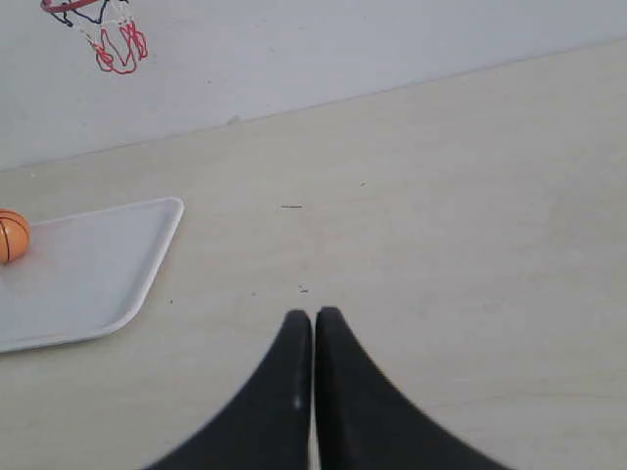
Point to the tray. Answer in JSON.
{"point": [88, 274]}

Report the point-to-point distance between the point at column 361, row 123 and the point at column 230, row 108. In centimetres, please. Answer in JSON.
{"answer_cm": 18.7}

